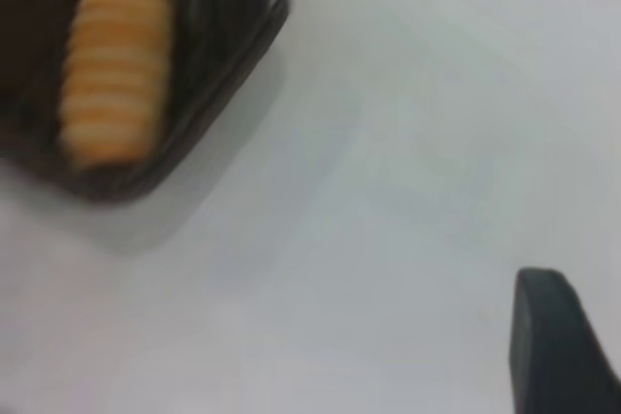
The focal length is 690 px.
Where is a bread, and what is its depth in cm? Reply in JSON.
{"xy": [120, 41], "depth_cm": 44.2}
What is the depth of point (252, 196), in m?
0.48
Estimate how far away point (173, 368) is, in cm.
42.0
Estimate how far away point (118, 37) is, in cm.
44.3
